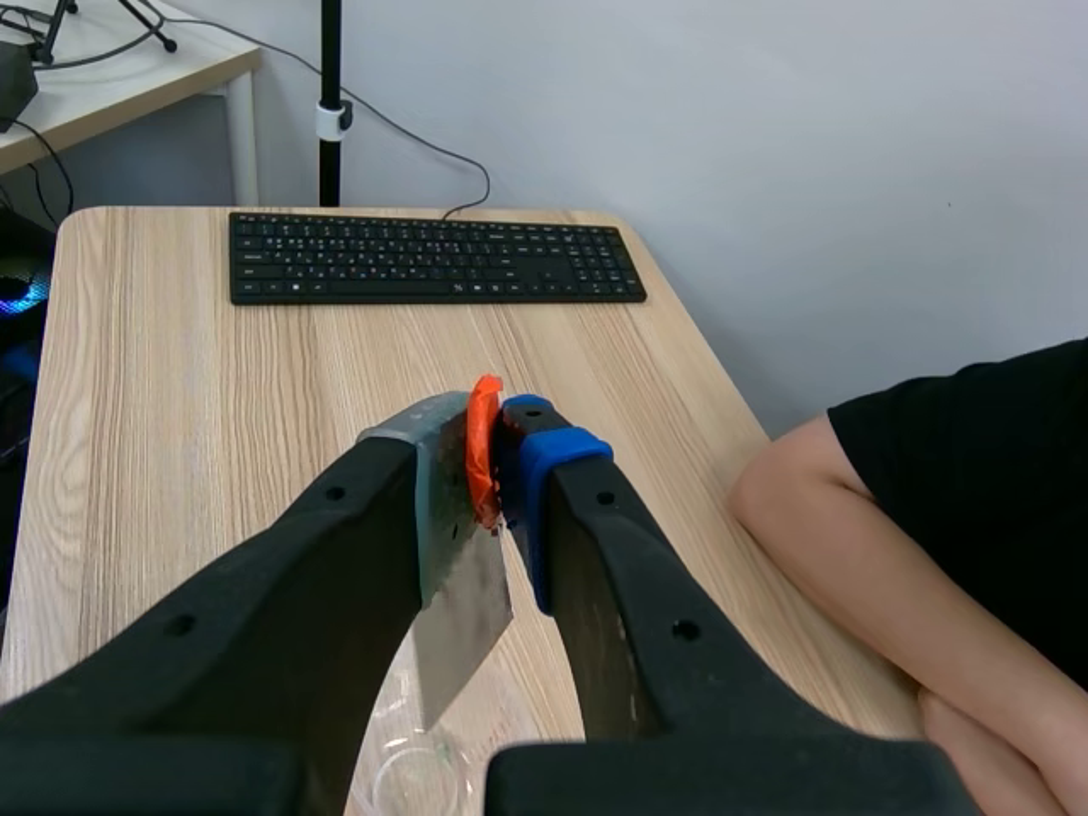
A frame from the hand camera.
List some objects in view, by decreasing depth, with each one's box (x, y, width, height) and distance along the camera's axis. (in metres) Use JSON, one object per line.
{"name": "black metal pole", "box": [320, 0, 23, 207], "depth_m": 0.711}
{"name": "white desk", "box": [0, 0, 260, 206], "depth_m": 0.690}
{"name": "black keyboard", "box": [230, 212, 416, 92], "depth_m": 0.603}
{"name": "clear plastic cup", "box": [366, 728, 105, 88], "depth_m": 0.385}

